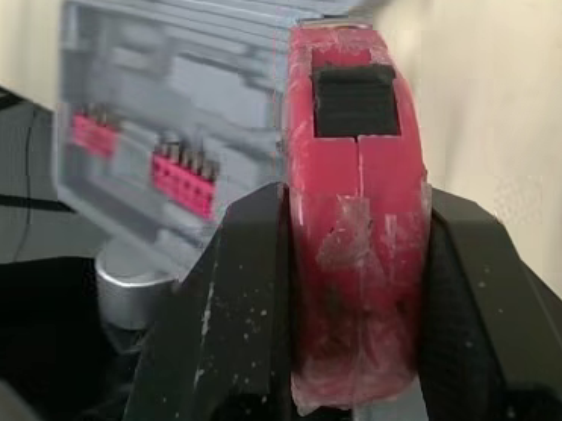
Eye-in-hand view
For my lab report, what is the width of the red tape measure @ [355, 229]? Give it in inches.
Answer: 0.7in.
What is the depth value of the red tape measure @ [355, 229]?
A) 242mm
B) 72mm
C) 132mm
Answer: B
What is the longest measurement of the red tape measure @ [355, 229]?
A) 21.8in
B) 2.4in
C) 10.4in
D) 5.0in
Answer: B
